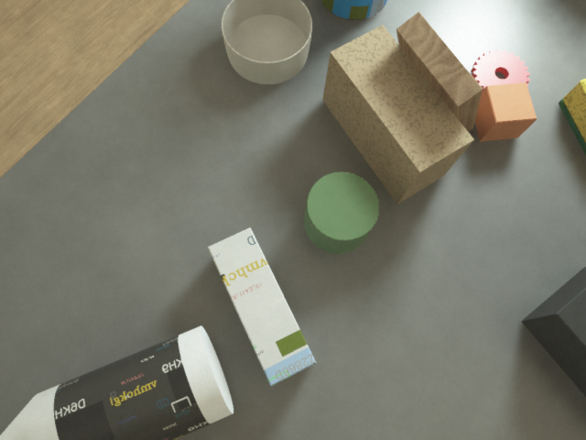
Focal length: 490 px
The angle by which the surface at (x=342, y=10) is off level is 90°.
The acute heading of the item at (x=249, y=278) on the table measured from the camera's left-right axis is 64°.
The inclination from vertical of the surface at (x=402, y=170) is 0°.
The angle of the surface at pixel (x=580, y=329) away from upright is 90°.
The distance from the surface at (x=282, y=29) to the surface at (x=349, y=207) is 18.9 cm.
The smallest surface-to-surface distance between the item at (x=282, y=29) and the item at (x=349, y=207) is 10.5 cm.
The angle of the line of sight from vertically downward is 17°.
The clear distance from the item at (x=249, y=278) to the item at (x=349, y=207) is 4.0 cm.
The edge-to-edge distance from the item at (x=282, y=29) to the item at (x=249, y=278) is 13.7 cm.
